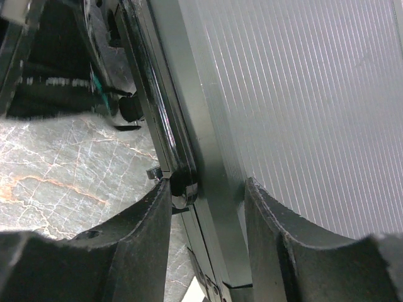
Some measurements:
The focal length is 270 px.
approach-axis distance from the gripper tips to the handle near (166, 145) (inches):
0.5
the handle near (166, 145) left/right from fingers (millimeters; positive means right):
-22
